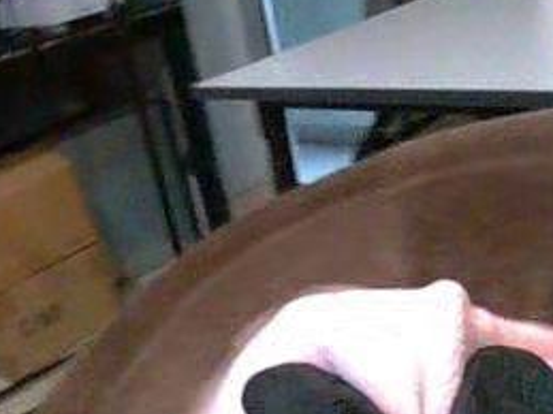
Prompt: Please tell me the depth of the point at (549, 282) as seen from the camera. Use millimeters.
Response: 578 mm

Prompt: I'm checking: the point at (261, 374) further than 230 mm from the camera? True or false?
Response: False

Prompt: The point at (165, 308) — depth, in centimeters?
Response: 64.3 cm

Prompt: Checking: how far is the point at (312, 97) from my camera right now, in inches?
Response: 36.3 in

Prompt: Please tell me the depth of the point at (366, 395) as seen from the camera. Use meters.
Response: 0.085 m

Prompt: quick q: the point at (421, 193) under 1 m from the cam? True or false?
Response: True

